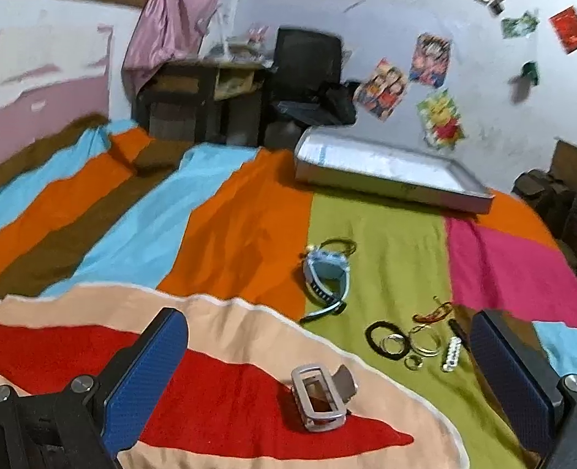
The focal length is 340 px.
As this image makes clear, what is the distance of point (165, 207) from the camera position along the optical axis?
564mm

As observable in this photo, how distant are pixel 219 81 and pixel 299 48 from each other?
0.869m

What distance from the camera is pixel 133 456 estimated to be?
0.659 feet

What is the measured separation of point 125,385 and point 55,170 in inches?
35.67

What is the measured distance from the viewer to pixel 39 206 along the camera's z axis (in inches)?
23.57

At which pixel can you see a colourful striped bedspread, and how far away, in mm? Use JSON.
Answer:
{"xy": [379, 249], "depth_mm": 475}

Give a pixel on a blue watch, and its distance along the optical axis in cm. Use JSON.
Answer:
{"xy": [328, 274], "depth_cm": 43.3}

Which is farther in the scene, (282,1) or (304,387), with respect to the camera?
(282,1)

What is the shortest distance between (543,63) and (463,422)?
268.8 cm

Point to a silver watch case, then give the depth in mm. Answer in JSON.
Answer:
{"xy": [317, 392], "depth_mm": 290}

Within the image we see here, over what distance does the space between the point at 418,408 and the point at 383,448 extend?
0.070 metres

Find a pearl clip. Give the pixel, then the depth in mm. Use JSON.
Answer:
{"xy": [450, 354], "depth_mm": 367}

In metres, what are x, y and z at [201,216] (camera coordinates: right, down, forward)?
(-0.137, -0.026, 0.519)

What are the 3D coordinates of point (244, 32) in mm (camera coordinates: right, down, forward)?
(-350, -1419, 2101)

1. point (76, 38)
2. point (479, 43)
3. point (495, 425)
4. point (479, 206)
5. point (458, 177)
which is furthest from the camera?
point (479, 43)

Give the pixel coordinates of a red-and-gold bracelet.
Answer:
[435,315]

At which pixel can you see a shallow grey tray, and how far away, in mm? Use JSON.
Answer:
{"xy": [444, 192], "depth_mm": 504}

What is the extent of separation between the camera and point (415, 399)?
12.03 inches

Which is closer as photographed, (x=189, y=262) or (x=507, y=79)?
(x=189, y=262)

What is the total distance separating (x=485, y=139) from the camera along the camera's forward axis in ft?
6.969

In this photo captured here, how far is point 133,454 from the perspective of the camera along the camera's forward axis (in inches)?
7.94

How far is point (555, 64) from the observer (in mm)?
1725

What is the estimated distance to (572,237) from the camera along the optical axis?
1.073m
